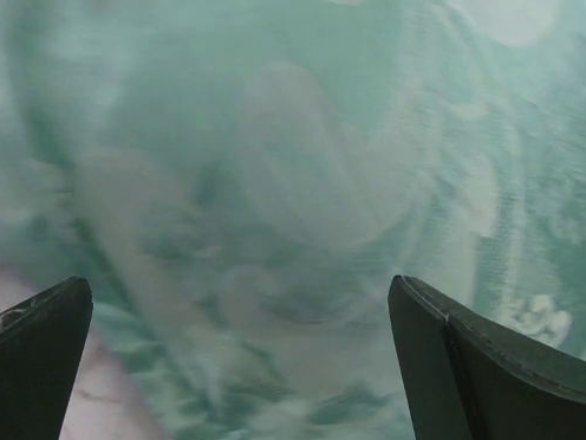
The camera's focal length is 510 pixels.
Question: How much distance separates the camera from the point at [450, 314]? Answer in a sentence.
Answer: The point at [450, 314] is at a depth of 11.2 cm.

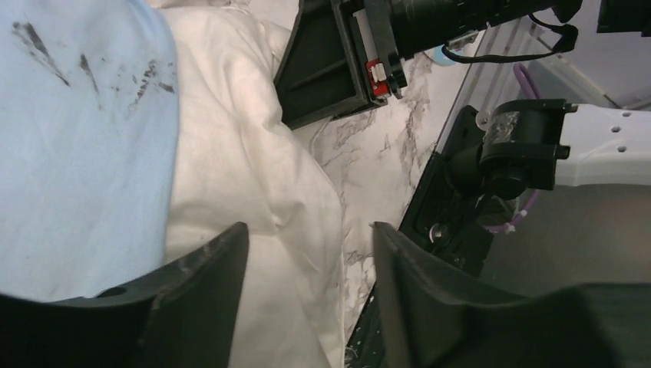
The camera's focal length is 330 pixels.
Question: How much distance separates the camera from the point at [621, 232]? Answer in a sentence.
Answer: The point at [621, 232] is at a depth of 53.1 cm.

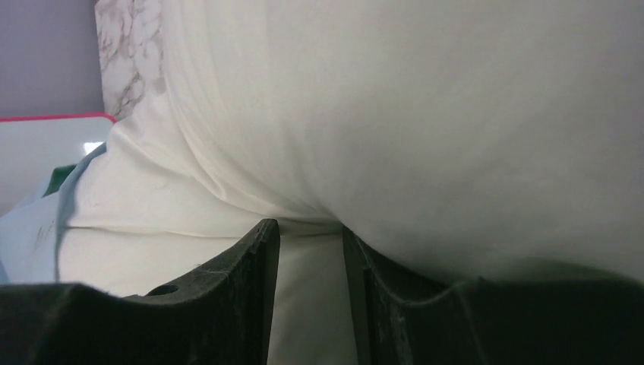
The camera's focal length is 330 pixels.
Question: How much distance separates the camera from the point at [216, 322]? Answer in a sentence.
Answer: The point at [216, 322] is at a depth of 6.4 cm.

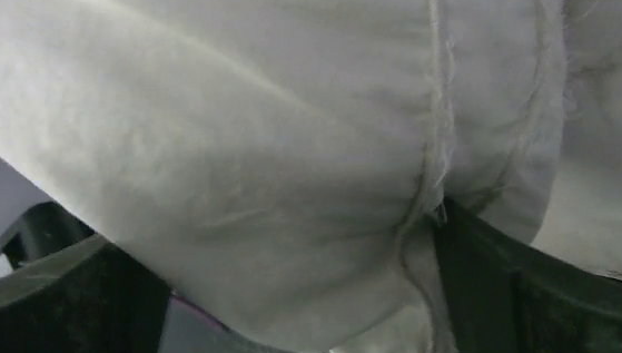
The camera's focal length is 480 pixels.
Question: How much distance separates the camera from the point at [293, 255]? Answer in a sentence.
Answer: The point at [293, 255] is at a depth of 12.2 cm.

